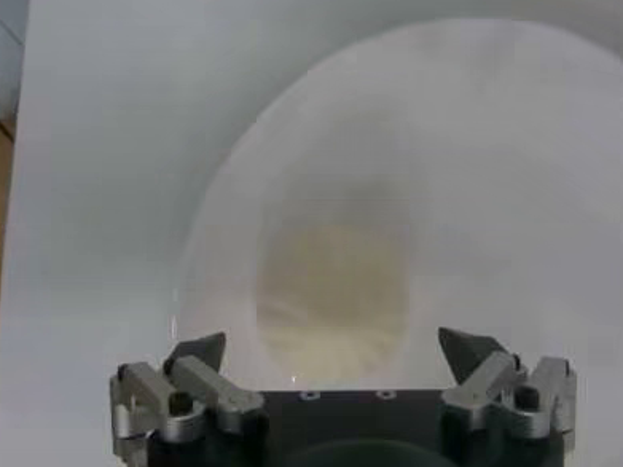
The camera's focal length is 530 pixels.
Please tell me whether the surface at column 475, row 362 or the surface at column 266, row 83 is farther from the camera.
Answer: The surface at column 266, row 83.
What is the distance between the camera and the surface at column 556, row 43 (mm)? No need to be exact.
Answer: About 265 millimetres.
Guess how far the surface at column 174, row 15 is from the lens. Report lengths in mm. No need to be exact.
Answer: About 266 millimetres.
